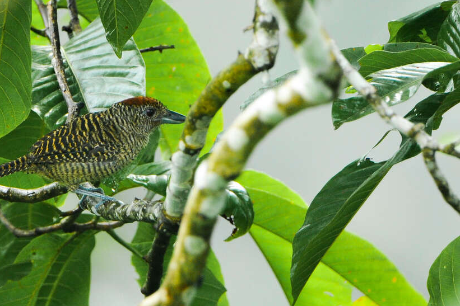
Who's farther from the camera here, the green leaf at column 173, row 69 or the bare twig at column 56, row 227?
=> the green leaf
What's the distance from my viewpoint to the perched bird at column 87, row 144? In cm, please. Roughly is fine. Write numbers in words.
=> fifty-nine centimetres
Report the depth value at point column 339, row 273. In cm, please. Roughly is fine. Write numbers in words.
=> fifty-four centimetres
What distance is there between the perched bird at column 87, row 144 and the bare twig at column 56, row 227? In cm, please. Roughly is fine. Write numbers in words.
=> nine centimetres
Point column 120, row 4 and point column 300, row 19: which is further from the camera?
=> point column 120, row 4
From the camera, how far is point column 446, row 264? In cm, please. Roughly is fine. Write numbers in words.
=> forty-two centimetres
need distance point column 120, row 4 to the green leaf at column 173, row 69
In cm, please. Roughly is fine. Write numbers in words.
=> fourteen centimetres
